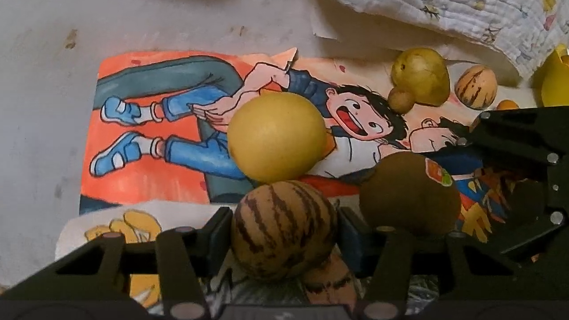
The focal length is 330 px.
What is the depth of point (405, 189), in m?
0.167
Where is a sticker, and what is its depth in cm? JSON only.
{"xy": [433, 169], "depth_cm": 17.4}
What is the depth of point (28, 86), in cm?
23.9
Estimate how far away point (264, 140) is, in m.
0.177
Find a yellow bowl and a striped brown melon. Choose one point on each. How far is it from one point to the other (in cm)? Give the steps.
Yellow bowl: at (562, 88), depth: about 35.2 cm
Striped brown melon: at (284, 223), depth: about 13.6 cm
Offset in the image plane: about 42.0 cm
Depth offset = 35.2 - 13.6 = 21.6 cm
Distance = sqrt(offset in the image plane^2 + depth offset^2) = sqrt(42.0^2 + 21.6^2) = 47.2 cm
